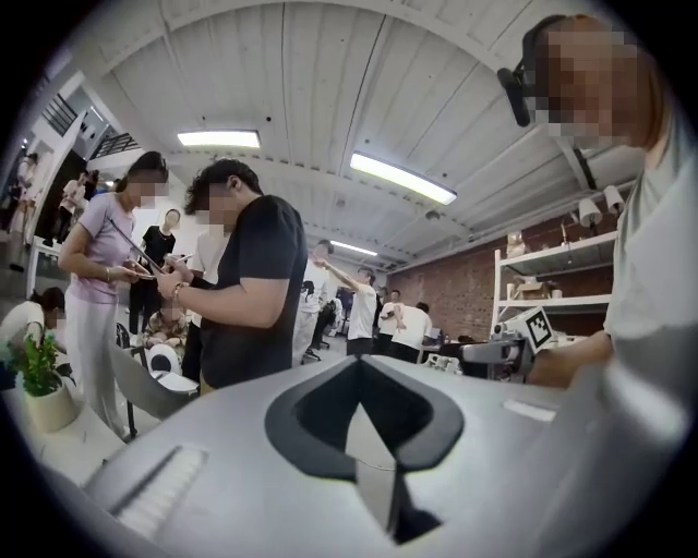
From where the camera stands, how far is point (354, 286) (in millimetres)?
1604

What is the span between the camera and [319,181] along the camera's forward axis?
2150 mm

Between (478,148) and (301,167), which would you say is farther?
(301,167)

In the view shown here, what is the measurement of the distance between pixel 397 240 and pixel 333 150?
254.8 centimetres

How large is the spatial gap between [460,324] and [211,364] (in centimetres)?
305.6

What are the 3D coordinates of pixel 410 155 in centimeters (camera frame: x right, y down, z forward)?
(67.2, -138.5, 155.4)

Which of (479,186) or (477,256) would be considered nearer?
(479,186)

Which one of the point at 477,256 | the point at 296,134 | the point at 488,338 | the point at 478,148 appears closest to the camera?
the point at 478,148

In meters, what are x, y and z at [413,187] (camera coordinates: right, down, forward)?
(0.671, -0.959, 1.577)

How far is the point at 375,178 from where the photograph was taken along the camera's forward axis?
2.06 m

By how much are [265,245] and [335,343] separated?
4.08 m

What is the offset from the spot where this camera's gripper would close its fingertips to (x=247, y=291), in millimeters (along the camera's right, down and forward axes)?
(-233, -22, 209)

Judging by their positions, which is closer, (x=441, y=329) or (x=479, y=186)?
(x=479, y=186)

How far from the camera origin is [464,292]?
2495mm

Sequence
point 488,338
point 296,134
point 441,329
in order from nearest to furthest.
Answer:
1. point 296,134
2. point 488,338
3. point 441,329

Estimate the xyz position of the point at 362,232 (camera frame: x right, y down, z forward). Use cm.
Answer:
(26.8, -106.1, 383.3)

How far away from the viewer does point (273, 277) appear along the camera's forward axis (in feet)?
1.13

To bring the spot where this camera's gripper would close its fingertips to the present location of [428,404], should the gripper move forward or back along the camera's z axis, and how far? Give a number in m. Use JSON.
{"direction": "back", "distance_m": 0.058}

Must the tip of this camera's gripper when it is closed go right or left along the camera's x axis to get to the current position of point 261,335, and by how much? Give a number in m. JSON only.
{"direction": "left", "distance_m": 0.237}

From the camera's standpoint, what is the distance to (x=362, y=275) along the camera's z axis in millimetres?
1798

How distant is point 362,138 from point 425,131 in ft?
2.21

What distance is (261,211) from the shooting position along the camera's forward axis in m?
0.36

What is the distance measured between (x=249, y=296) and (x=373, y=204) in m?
2.75

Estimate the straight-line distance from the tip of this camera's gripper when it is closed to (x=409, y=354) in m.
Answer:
2.27

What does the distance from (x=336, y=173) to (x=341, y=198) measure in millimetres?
613

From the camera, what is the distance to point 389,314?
111.64 inches

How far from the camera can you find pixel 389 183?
2101 mm
